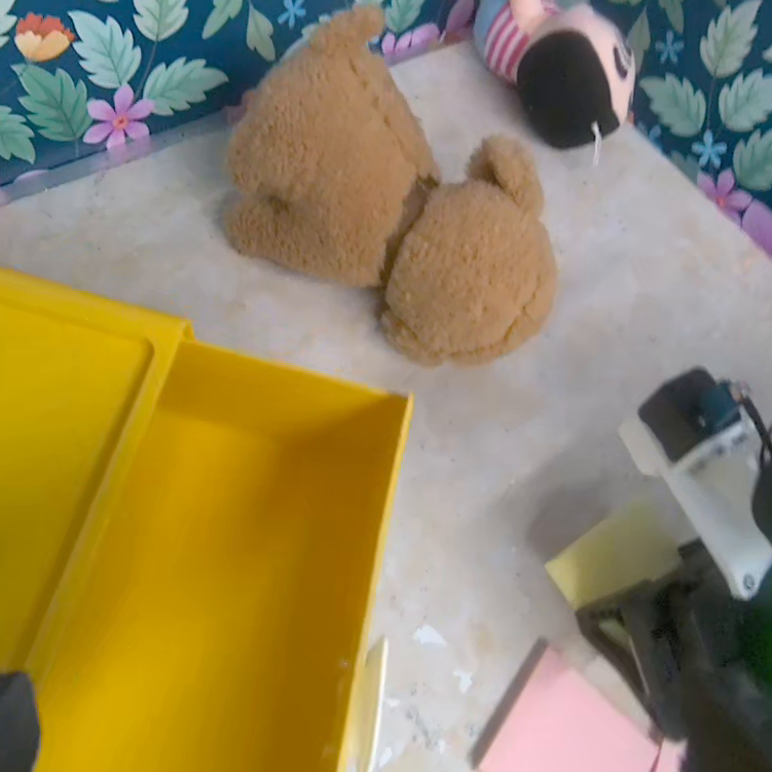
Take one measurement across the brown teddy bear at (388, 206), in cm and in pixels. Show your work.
True size ≈ 23.1 cm
Endpoints: (261, 84), (527, 339)
Size in pixels = sqrt((527 - 261)^2 + (339 - 84)^2) = 368 px
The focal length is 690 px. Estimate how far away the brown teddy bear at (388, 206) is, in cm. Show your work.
Distance = focal length * true size / size in pixels = 690 * 23.1 / 368 = 43.3 cm
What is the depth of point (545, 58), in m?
0.594
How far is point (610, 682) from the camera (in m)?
0.415
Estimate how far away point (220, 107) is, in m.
0.629
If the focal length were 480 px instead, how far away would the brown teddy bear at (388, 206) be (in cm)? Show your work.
Distance = focal length * true size / size in pixels = 480 * 23.1 / 368 = 30.1 cm
